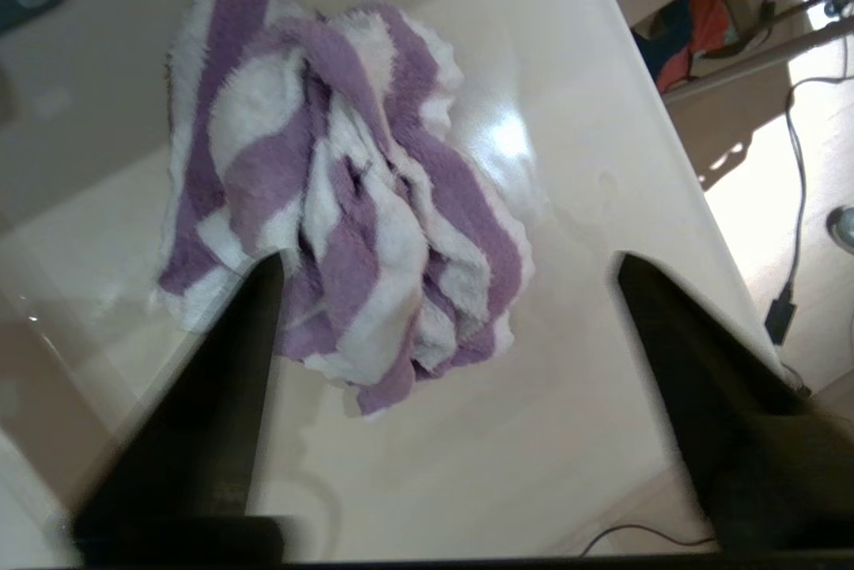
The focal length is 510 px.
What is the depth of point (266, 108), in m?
0.19
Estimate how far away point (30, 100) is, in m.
0.26
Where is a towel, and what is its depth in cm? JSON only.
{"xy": [319, 172], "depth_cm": 19.8}
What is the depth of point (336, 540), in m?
0.31
